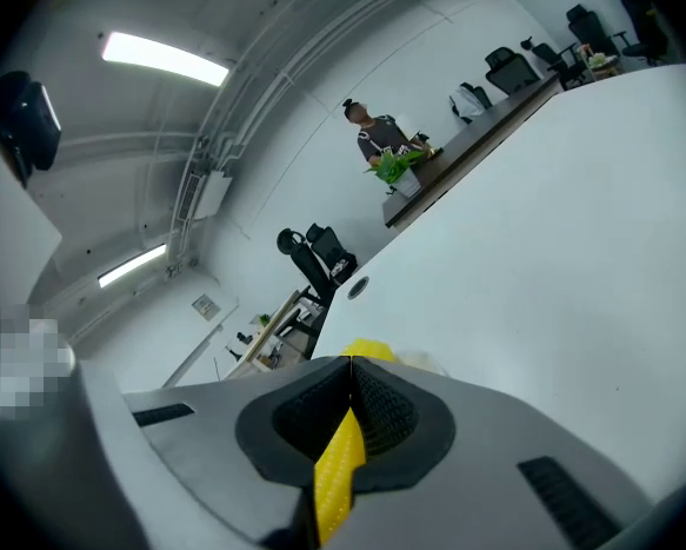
Is the point at (x=222, y=276) less than 5.3 metres away from where the picture was taken? (yes/no)
yes
What's the distance from my viewpoint to the point at (x=455, y=138) (m)? Round it.
0.9
Measure the point at (x=222, y=276) to the point at (x=372, y=107), straight line. (Unit: m) Round it.
4.9
How far off is the point at (x=187, y=262) from whoever took this picture (m)? Round it.
3.9
What is the true 3D distance from the point at (x=448, y=204) to the point at (x=242, y=201) (m)? Round it.
3.8
